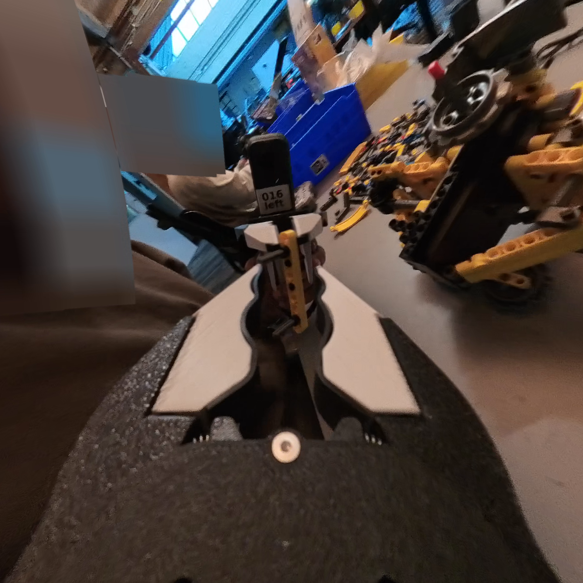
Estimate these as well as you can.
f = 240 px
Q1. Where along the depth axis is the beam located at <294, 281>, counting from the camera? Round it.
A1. 6 in.

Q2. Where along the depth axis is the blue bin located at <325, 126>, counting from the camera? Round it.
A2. 21 in.

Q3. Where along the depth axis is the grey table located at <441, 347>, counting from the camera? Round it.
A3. 8 in.

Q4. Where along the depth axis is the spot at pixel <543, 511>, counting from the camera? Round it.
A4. 5 in.

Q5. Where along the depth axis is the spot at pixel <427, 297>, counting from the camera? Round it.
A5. 9 in.

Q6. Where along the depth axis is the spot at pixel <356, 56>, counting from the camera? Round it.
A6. 26 in.

